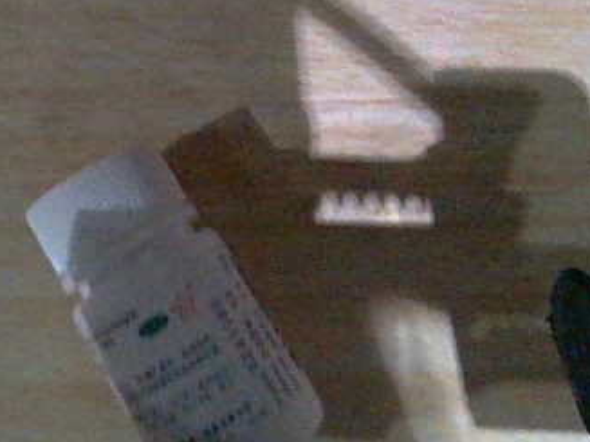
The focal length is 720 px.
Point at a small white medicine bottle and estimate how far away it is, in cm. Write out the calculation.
Pixel: (172, 325)
Opposite edges: (102, 364), (244, 282)
Span in pixels = sqrt((244 - 102)**2 + (364 - 282)**2) = 164 px
Physical span ~ 2.5 cm
Depth = focal length * physical span / span in pixels = 720 * 2.5 / 164 = 11.0 cm
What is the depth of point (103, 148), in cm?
14.2
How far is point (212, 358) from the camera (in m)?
0.11
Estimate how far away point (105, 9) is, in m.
0.15
